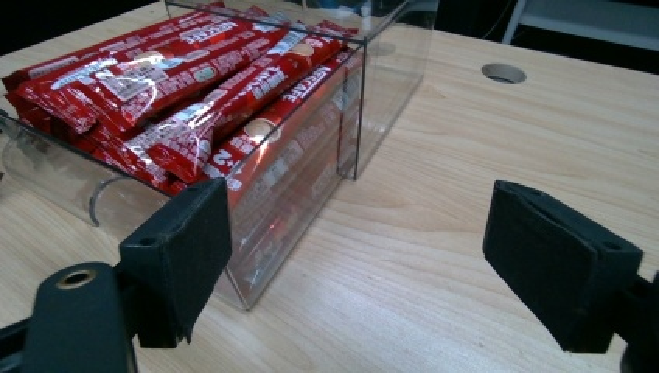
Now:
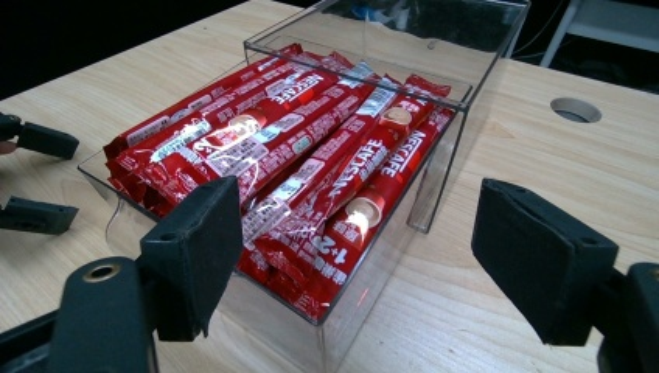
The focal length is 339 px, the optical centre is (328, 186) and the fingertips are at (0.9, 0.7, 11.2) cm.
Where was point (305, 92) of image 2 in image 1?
[217, 35]
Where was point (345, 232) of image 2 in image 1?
[241, 146]
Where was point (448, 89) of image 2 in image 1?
[355, 31]
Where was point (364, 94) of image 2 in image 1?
[276, 37]
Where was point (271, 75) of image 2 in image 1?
[187, 24]
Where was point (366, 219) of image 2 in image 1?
[263, 136]
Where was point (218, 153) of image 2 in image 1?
[116, 77]
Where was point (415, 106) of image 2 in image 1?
[319, 42]
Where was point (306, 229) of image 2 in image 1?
[195, 134]
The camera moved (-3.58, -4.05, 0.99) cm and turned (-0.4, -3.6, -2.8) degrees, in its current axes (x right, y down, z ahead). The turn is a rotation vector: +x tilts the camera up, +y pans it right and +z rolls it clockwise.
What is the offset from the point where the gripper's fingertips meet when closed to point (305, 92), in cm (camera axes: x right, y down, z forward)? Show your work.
In image 1: (217, 35)
Lens distortion: small
With the camera's turn undone = (217, 35) rotated by (0.4, 3.6, 2.8) degrees = (247, 30)
Parallax in y = 30 - 92 = -62 px
Pixels from centre = 30 - 186 = -156 px
Depth = (focal length * move down - pixels from centre * move ahead) / parallax = (339 * (-4.05) - (-156) * 0.99) / (-62) = (-1372.95 - (-154.44)) / (-62) = -1218.51 / (-62) = 19.7 cm
Right of the camera = (x - centre x) * depth / focal length = (305 - 328) * 19.7 / 339 = -1.3 cm
Down from the camera = (y - centre y) * depth / focal length = (92 - 186) * 19.7 / 339 = -5.5 cm
Offset = (right, down, depth) - fingertips = (-1.3, -5.5, 19.7) - (0.9, 0.7, 11.2) = (-2.2, -6.2, 8.5) cm
Would closing now pinch that exact spot? no
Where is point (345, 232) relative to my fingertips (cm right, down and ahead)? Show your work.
In image 1: (241, 146)
Lens distortion: small
With the camera's turn undone = (241, 146) rotated by (0.4, 3.6, 2.8) degrees = (265, 141)
Parallax in y = 141 - 232 = -91 px
Pixels from centre = 141 - 186 = -45 px
Depth = (focal length * move down - pixels from centre * move ahead) / parallax = (339 * (-4.05) - (-45) * 0.99) / (-91) = (-1372.95 - (-44.55)) / (-91) = -1328.4 / (-91) = 14.6 cm
Right of the camera = (x - centre x) * depth / focal length = (345 - 328) * 14.6 / 339 = 0.7 cm
Down from the camera = (y - centre y) * depth / focal length = (232 - 186) * 14.6 / 339 = 2.0 cm
Offset = (right, down, depth) - fingertips = (0.7, 2.0, 14.6) - (0.9, 0.7, 11.2) = (-0.2, 1.3, 3.4) cm
Would closing now pinch that exact spot? no
